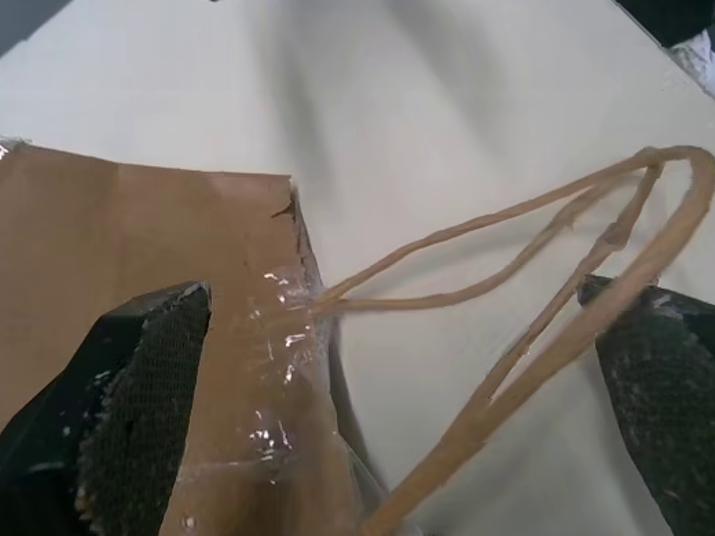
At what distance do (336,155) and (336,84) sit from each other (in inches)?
1.75

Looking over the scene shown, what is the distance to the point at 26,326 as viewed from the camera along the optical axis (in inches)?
5.34

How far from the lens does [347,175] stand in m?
0.21

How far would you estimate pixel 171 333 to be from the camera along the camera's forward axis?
8.5 centimetres

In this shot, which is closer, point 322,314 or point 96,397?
point 96,397

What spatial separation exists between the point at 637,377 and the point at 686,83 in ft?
0.36

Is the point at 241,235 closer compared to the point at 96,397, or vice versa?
the point at 96,397

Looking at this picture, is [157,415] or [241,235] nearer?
[157,415]

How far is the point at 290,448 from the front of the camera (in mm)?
128

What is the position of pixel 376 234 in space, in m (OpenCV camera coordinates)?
(0.007, -0.012, 0.189)

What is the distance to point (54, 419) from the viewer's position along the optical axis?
62mm

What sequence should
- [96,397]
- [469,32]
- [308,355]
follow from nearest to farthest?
[96,397] → [308,355] → [469,32]

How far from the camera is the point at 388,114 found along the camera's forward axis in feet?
0.71

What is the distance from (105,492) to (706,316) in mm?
80

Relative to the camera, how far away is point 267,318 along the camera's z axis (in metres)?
0.16

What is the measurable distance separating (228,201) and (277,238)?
0.074 feet

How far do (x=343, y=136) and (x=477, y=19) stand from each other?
0.233ft

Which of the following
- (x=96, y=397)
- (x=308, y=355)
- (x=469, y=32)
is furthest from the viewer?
(x=469, y=32)

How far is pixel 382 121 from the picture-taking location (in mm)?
218

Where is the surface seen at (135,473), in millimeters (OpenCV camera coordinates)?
(-28, 26, 70)

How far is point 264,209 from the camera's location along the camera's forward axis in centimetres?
18.8

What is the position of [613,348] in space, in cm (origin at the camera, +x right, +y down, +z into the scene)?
(4.3, 1.3, 9.2)

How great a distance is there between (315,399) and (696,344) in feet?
0.29
